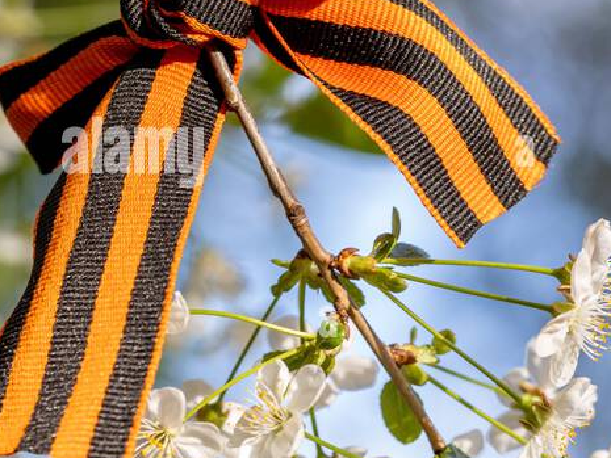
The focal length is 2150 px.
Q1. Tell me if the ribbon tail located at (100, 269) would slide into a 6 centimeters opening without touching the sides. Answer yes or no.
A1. Yes

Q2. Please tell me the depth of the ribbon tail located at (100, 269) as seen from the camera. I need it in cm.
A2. Somewhere near 35.8 centimeters.

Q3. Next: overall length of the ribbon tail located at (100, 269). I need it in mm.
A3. Around 71 millimeters, longest side.

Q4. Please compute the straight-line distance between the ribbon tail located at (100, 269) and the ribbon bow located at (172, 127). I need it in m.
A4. About 0.027 meters, straight-line.

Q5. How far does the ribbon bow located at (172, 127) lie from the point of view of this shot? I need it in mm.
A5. The ribbon bow located at (172, 127) sits about 359 millimeters away.

